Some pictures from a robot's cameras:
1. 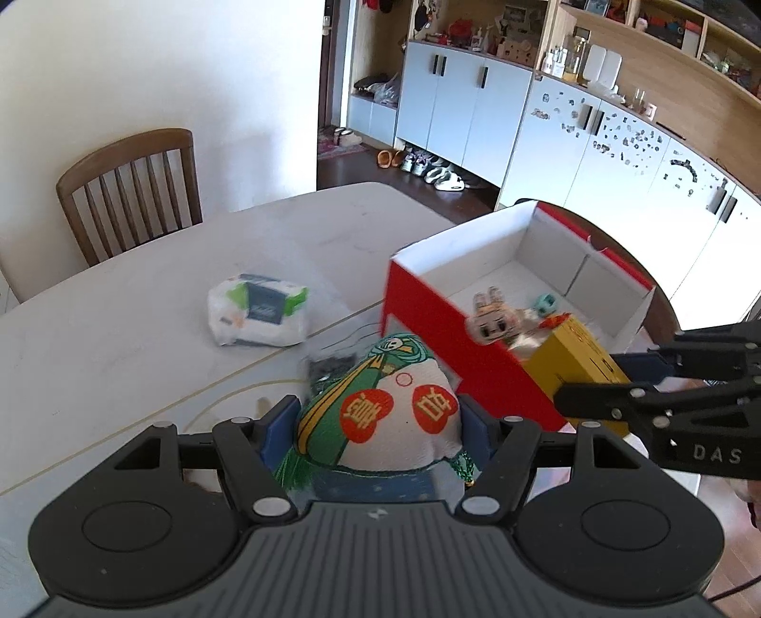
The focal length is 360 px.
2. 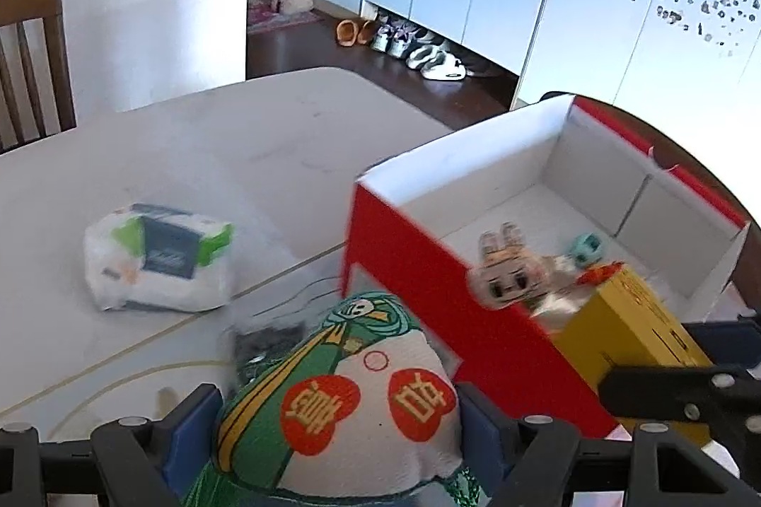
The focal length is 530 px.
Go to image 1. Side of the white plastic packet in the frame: left.
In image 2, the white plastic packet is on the left.
